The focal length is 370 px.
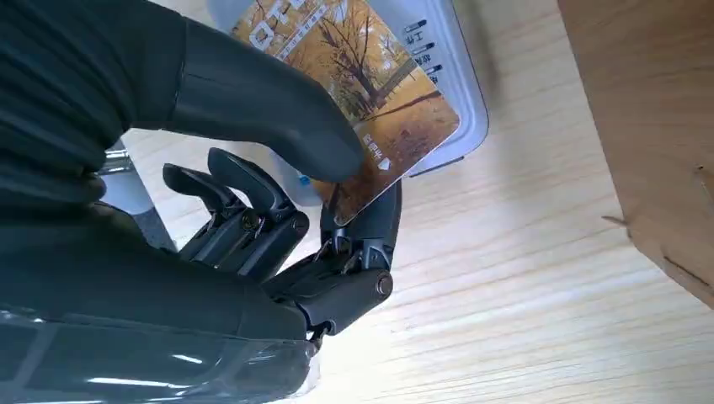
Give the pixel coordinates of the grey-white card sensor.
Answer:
(454,67)

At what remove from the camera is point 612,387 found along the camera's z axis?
0.609ft

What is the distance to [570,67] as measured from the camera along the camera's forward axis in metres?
0.150

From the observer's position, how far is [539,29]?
14.8 cm
